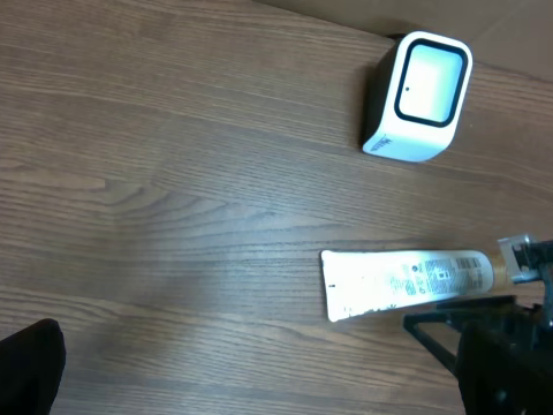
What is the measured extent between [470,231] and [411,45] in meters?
0.243

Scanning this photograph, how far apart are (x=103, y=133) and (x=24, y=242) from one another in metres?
0.137

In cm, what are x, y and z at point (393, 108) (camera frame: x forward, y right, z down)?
(40.6, 12.4, -10.5)

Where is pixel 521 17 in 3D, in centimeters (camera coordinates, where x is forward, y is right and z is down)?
(44.3, 28.0, -21.8)

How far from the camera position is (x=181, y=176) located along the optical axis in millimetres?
407

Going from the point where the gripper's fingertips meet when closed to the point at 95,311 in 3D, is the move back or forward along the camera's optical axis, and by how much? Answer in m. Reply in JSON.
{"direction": "forward", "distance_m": 0.271}

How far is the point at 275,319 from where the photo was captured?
41.0 cm

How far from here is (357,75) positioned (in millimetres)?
481

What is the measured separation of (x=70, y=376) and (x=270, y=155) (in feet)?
1.016

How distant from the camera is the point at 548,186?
52.9cm

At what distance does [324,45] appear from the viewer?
475 mm

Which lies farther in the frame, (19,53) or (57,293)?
(19,53)

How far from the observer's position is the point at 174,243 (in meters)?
0.395

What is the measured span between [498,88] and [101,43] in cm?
51.8

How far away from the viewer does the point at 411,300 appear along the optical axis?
0.448 metres

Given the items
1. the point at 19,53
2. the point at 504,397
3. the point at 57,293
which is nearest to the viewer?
the point at 504,397

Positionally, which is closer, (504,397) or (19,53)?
(504,397)

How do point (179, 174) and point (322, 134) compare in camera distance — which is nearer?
point (179, 174)

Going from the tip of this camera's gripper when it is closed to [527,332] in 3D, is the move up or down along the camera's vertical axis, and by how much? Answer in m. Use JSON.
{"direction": "down", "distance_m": 0.064}

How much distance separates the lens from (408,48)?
39.9 cm

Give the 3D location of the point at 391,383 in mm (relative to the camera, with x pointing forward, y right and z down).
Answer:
(432, 130, 201)

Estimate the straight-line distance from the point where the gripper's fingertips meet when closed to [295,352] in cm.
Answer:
34.0

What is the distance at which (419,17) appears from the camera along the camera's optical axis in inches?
18.18

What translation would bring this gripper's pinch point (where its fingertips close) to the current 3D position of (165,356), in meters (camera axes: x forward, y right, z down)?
(0.282, -0.108, 0.119)

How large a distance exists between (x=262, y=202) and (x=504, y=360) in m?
0.356

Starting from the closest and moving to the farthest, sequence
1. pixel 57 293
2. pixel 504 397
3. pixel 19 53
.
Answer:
pixel 504 397 → pixel 57 293 → pixel 19 53

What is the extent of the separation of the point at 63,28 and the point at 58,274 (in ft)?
0.885
